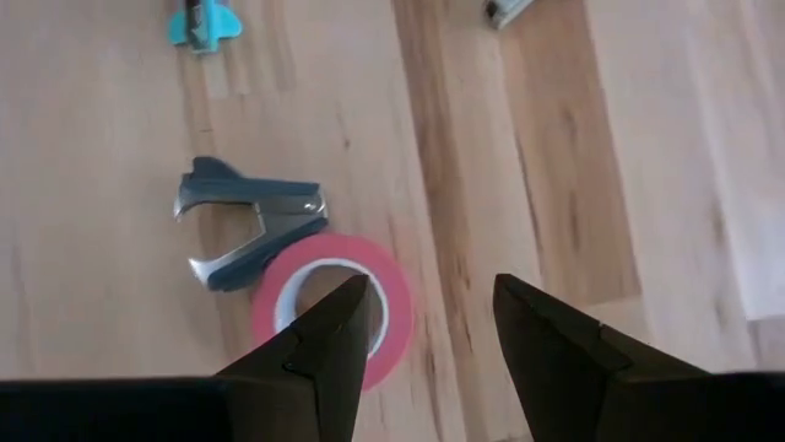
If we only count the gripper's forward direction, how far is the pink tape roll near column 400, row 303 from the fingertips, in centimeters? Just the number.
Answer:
3.4
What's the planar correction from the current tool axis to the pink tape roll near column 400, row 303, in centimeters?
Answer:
left: 1.1 and down: 2.6
